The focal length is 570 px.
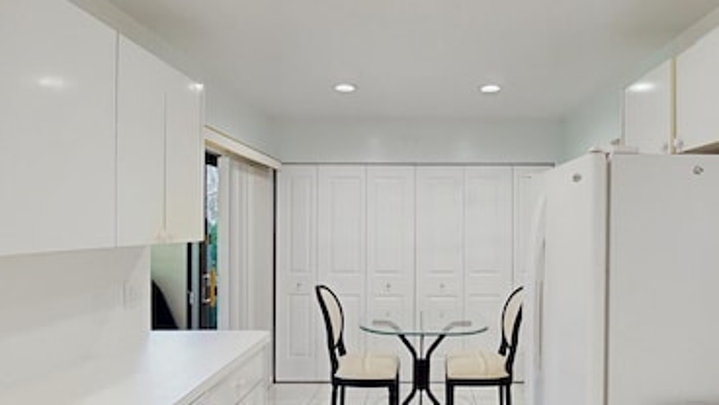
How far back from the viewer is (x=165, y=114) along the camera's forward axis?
2358 millimetres

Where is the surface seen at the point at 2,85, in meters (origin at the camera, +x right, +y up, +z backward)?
(-0.86, 0.28, -1.51)

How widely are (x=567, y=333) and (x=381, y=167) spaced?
3345mm

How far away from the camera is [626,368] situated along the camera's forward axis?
1.69 meters

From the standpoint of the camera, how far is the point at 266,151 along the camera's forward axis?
498cm

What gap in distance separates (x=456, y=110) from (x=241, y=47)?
211 centimetres

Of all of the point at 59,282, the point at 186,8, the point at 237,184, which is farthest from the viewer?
the point at 237,184

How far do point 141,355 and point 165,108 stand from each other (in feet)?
3.33

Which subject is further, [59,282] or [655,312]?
[59,282]

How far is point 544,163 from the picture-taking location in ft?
16.3

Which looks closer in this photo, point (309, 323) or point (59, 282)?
point (59, 282)

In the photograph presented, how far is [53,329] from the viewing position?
2.17m

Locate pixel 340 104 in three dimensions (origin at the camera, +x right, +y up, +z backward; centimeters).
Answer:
(-13, 77, -459)

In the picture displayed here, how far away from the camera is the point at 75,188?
5.89 feet

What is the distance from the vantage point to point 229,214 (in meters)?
4.35

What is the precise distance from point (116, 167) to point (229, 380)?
918 millimetres

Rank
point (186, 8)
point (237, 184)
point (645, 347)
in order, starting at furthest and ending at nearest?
1. point (237, 184)
2. point (186, 8)
3. point (645, 347)

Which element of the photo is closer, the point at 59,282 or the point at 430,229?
the point at 59,282

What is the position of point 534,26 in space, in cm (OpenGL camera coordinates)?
(83, 83, -264)

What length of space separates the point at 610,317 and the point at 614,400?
261mm

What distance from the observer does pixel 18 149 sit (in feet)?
5.13

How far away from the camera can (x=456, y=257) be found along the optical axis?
5.06 m

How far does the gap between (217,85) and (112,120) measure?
6.44 ft
